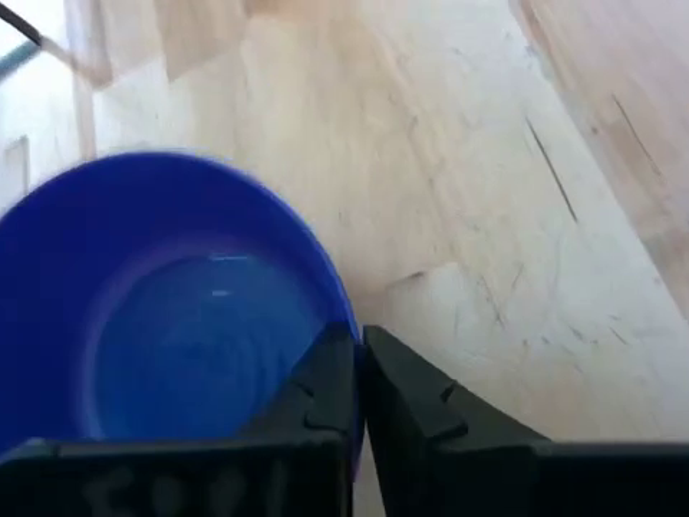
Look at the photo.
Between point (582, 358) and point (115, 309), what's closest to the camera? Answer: point (582, 358)
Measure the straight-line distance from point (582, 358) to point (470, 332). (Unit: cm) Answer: 2.9
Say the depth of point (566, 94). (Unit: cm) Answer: 14.4
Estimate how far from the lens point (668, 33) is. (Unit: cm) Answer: 13.8
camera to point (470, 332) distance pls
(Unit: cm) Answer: 13.5
